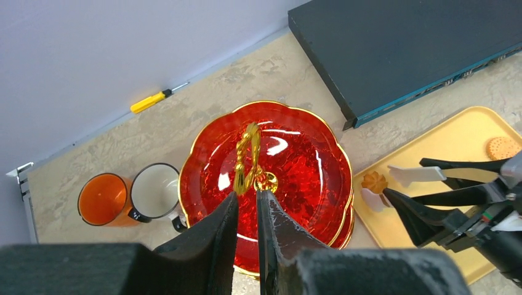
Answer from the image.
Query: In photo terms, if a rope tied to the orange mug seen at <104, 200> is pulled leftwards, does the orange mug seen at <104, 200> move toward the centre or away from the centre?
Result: Away from the centre.
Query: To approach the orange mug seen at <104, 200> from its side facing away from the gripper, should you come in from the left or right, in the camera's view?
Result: Left.
